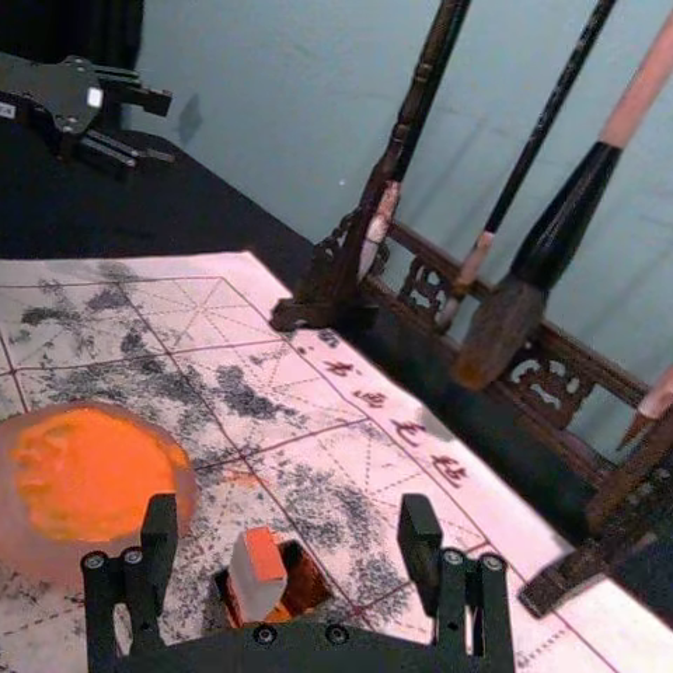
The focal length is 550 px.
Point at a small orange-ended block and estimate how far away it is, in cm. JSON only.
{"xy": [258, 578], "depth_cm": 15.4}
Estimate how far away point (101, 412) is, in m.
0.281
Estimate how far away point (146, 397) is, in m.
0.327
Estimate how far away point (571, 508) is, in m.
0.335
